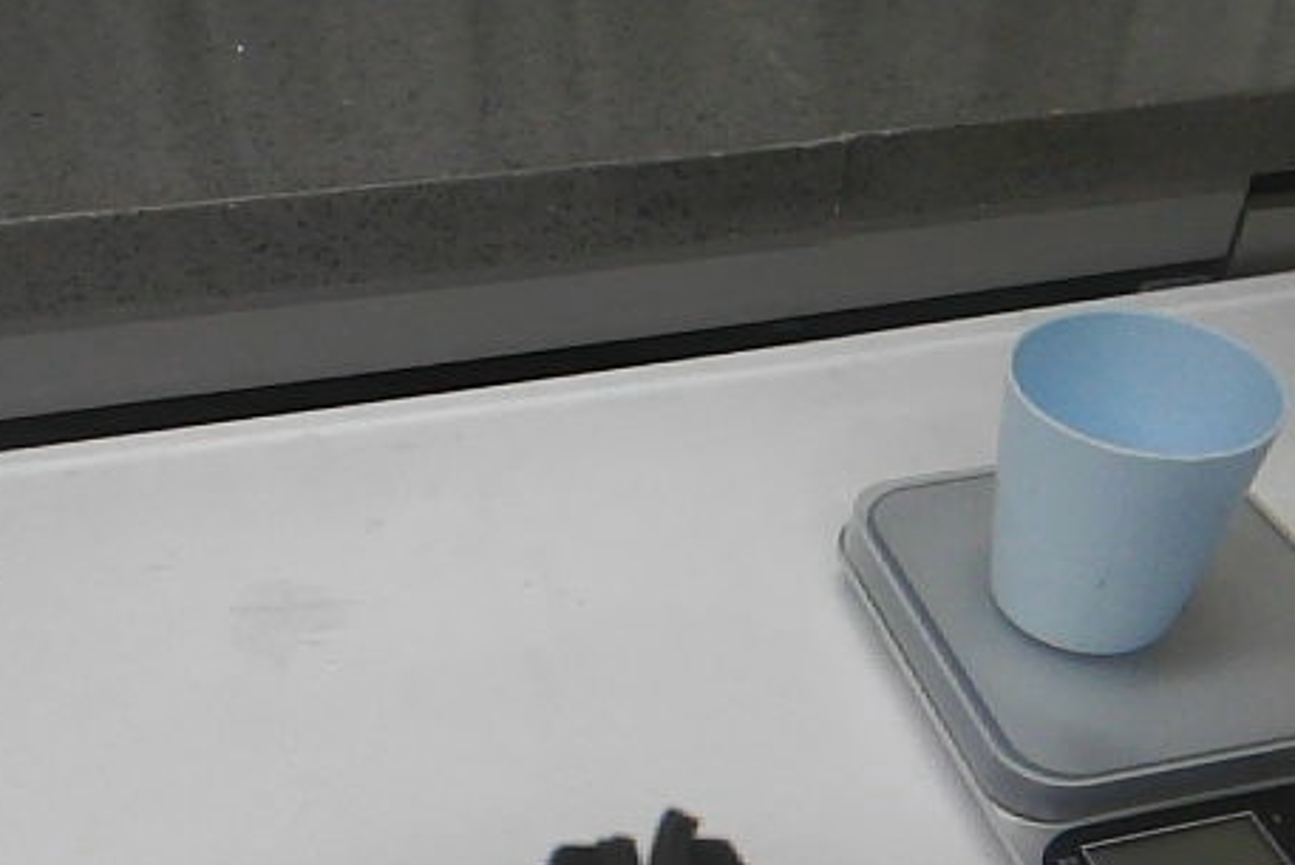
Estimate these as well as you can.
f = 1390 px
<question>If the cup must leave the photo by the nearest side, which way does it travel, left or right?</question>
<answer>right</answer>
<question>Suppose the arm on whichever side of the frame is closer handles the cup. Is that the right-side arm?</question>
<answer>yes</answer>
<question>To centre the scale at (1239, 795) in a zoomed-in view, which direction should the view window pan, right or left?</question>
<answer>right</answer>
